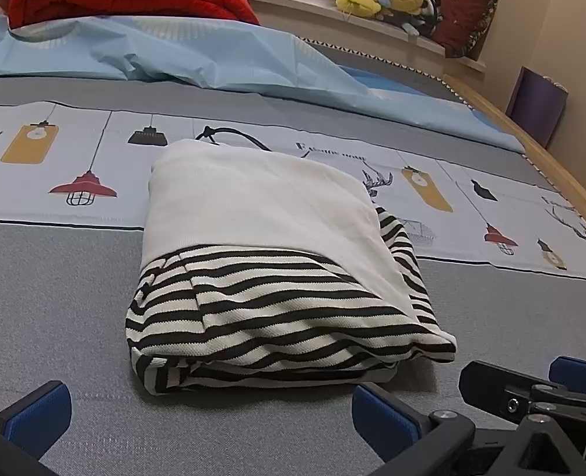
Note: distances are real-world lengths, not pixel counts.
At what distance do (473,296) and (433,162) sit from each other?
1.265 ft

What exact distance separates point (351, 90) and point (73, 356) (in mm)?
871

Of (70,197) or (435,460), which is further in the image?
(70,197)

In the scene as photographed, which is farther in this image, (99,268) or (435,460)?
(99,268)

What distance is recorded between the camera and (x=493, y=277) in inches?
21.96

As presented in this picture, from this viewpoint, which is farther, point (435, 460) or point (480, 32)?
point (480, 32)

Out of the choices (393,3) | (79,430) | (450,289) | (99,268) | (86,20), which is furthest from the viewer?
(393,3)

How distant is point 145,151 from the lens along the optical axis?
0.563 meters

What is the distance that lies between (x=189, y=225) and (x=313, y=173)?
0.545ft

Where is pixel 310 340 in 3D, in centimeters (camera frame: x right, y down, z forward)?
(1.3, 7.0, 29.4)

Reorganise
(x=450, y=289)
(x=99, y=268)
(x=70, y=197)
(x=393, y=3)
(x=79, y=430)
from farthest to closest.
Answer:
(x=393, y=3), (x=450, y=289), (x=70, y=197), (x=99, y=268), (x=79, y=430)

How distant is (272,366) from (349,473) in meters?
0.100

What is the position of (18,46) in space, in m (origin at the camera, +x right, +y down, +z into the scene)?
(-0.557, -0.431, 0.729)

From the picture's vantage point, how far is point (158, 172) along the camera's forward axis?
1.299 feet

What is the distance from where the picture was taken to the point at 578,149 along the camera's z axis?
129.4 cm

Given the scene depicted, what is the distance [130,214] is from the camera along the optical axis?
44.5 cm

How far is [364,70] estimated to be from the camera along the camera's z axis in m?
1.268

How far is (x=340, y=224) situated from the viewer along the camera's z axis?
41.4 cm

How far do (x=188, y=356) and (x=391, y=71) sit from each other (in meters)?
1.335

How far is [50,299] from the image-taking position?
325 mm

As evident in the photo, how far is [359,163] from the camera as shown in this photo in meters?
0.704

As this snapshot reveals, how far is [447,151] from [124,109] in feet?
2.169

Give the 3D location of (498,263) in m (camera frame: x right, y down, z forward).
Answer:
(0.304, 0.030, 0.589)
